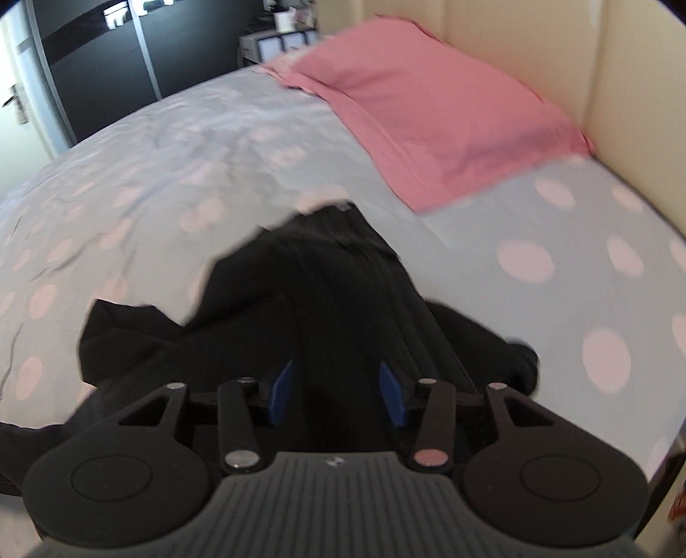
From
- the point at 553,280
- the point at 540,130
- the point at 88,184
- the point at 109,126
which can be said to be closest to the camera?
the point at 553,280

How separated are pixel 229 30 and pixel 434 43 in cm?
186.0

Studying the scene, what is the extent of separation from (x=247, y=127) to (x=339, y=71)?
260mm

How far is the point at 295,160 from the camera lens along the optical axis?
0.508 meters

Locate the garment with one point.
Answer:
(326, 292)

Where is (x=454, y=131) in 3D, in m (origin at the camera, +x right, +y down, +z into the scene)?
(0.179, -0.242, 0.431)

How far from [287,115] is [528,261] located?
593 millimetres

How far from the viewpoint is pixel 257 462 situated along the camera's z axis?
56 mm

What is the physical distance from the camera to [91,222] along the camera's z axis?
19.03 inches

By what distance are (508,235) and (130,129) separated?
3.923 ft

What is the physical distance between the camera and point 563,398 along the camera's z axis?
0.222m

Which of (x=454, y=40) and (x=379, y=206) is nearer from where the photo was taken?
(x=379, y=206)

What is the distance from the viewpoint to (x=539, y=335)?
0.871ft

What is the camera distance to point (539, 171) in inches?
17.23

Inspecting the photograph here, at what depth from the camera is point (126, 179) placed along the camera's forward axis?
1.892 ft

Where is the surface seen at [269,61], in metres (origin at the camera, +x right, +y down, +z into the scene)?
(-0.279, -0.920, 1.045)

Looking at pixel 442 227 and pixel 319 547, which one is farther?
pixel 442 227

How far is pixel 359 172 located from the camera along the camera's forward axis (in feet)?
1.521

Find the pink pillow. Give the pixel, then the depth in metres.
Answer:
[429, 107], 0.464 metres
